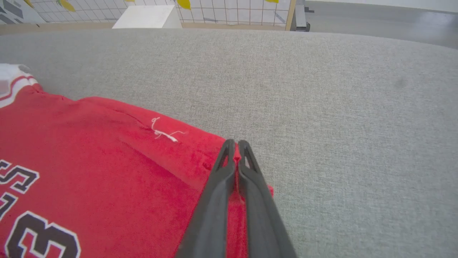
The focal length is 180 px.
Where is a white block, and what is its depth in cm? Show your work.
Position in the image: (142, 16)
Edges: (120, 17), (178, 16)
Size in the image = √((178 - 120)² + (17 - 16)²) = 58 px
Real size ≈ 24.1 cm
Distance from the camera = focal length · real size / size in the image = 180 · 24.1 / 58 = 74.8 cm
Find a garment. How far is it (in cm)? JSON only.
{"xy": [107, 164], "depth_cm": 16.8}
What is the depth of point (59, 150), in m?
0.18
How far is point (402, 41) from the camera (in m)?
0.25
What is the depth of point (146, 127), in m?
0.17
